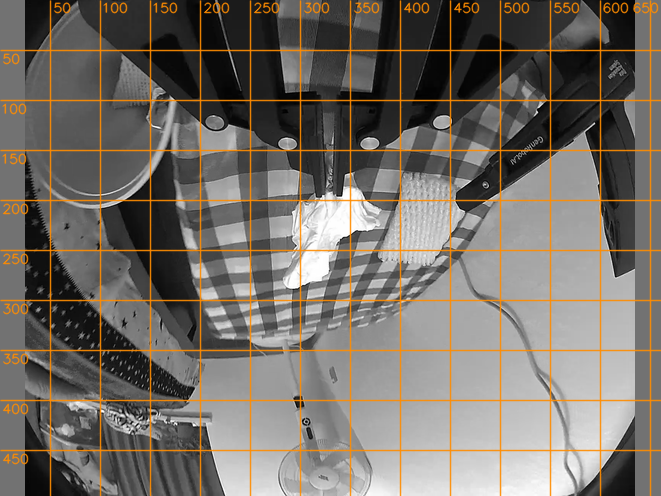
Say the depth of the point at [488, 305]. 14.2 inches
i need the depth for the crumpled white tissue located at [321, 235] 5.8 inches
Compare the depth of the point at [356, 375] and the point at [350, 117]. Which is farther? the point at [356, 375]
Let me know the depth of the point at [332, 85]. 6.4 inches
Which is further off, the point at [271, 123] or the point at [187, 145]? the point at [187, 145]
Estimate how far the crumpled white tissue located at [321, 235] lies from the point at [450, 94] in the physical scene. 4.3 inches
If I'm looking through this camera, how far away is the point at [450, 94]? 2.0 inches
